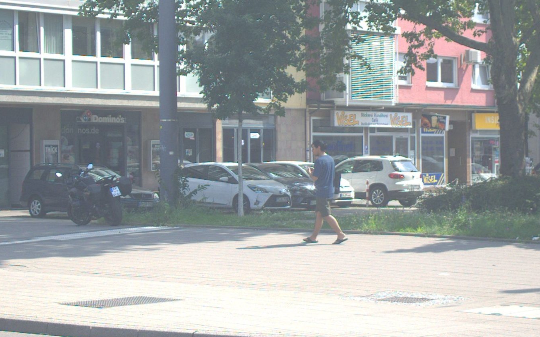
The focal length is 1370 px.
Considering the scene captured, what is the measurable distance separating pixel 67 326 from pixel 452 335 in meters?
3.44

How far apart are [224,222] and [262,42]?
447 centimetres

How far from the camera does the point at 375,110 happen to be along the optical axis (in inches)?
2098

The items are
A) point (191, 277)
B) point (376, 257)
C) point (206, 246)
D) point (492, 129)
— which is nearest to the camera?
point (191, 277)

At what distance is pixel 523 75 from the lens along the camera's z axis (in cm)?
3532

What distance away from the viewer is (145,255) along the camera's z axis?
2026 cm

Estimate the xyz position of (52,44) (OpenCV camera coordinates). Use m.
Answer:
(-6.37, -3.62, 39.96)

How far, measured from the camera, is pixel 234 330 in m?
11.6

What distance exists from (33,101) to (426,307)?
28860 millimetres

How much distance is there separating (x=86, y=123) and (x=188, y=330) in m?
31.6

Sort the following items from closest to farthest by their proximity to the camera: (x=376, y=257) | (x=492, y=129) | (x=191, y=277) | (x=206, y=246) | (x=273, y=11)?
(x=191, y=277)
(x=376, y=257)
(x=206, y=246)
(x=273, y=11)
(x=492, y=129)

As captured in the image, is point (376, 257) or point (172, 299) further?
point (376, 257)

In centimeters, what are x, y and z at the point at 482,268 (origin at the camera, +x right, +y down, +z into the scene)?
(274, 129, 1781)

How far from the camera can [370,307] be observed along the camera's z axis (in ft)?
45.6

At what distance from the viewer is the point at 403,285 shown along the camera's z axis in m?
16.2

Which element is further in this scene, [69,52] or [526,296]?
[69,52]

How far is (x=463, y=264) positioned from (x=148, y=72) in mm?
25851

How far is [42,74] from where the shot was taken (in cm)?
3982

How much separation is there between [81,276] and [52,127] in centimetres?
2517

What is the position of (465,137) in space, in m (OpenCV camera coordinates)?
(8.44, -1.32, 59.53)

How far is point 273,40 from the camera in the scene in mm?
32511

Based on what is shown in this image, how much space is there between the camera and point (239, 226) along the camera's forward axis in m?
25.1

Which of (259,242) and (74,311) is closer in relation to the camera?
(74,311)
